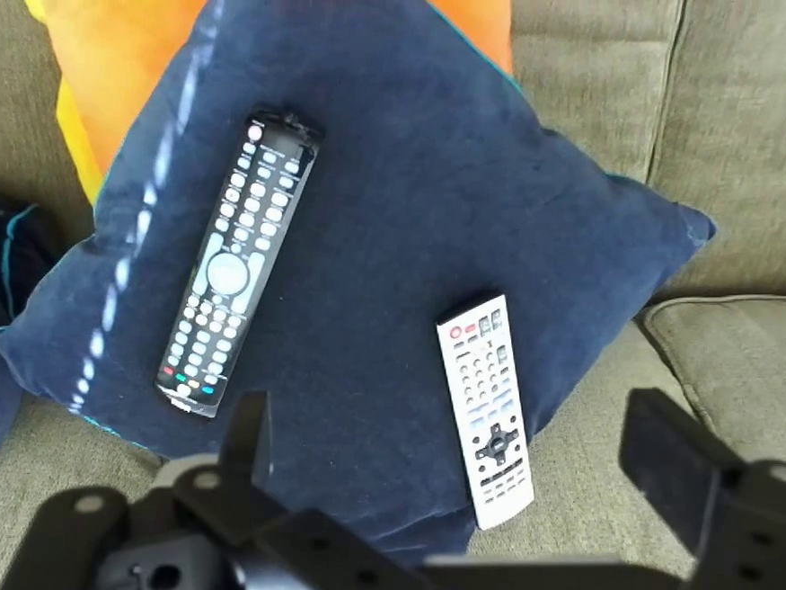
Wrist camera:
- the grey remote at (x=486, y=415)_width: 50 millimetres
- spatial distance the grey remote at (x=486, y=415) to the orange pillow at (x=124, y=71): 382 millimetres
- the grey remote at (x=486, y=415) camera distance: 464 millimetres
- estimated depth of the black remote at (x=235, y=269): 405 millimetres
